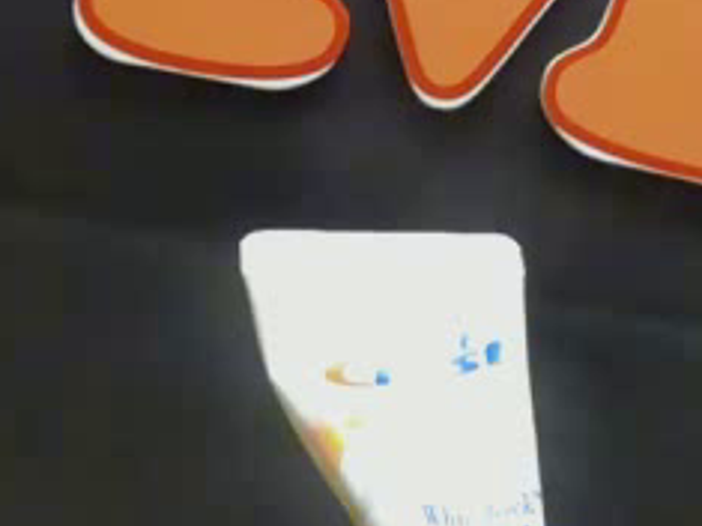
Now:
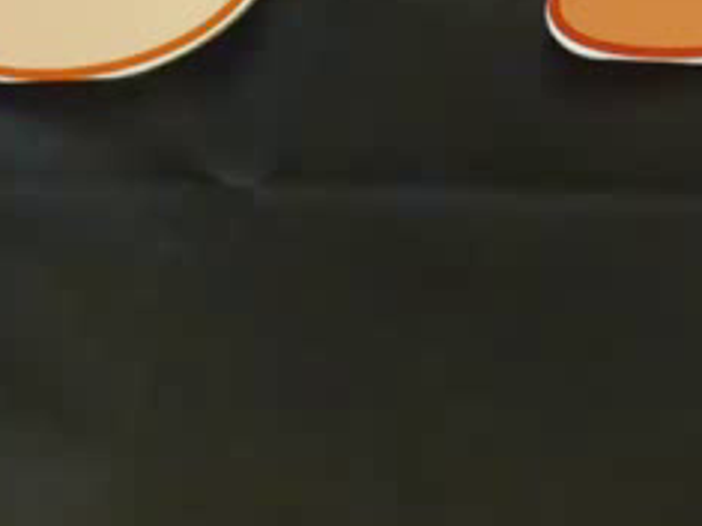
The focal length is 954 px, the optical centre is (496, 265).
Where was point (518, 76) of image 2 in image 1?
[51, 72]
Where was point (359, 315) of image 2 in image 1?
out of view
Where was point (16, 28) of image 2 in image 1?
out of view
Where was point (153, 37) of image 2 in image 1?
out of view
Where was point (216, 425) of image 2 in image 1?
out of view
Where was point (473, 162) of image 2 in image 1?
out of view
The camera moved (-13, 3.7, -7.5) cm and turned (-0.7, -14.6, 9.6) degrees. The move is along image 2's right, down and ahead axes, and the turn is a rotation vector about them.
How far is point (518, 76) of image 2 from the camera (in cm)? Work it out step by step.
Match in image 1: (51, 72)
Lens distortion: too large to triangulate
Estimated depth: about 48.4 cm
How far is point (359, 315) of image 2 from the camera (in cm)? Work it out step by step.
Match in image 1: out of view, so can't triangulate
Estimated depth: about 50.6 cm
